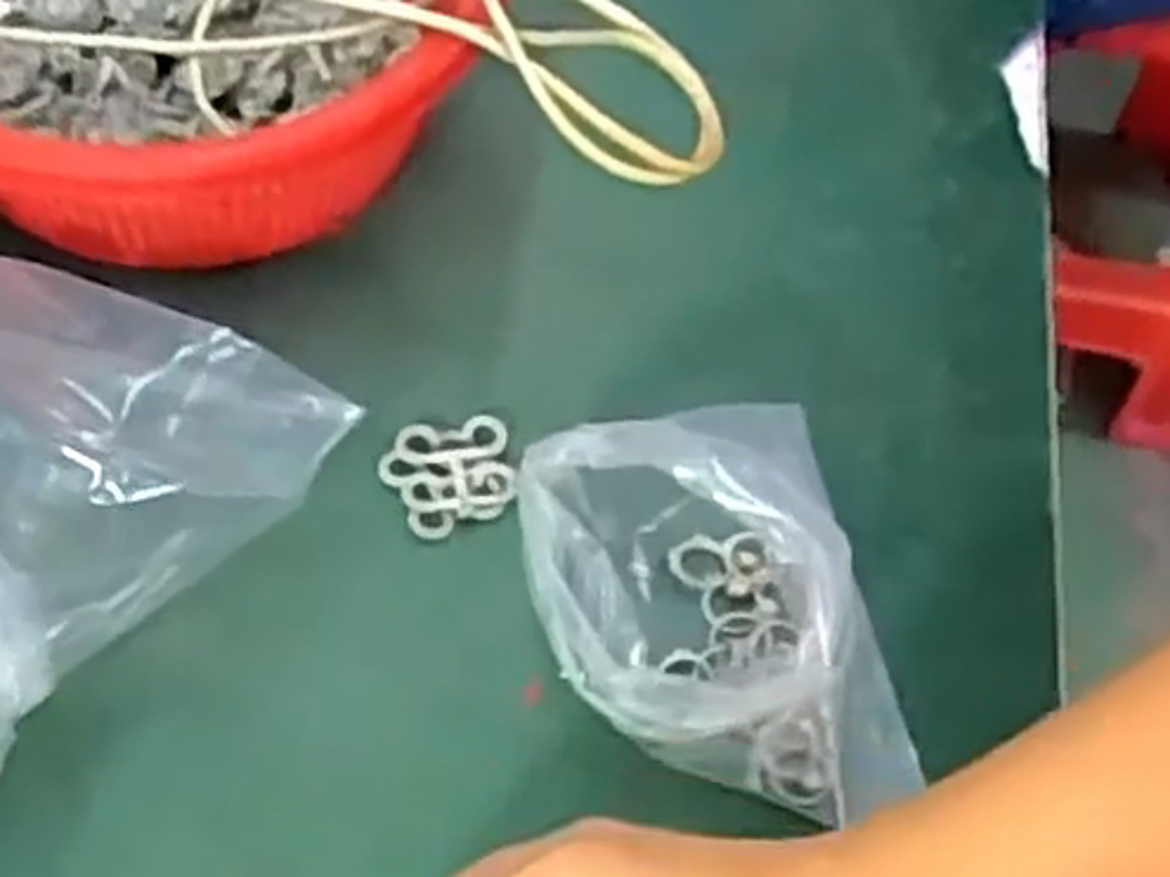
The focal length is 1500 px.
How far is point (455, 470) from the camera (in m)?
0.489
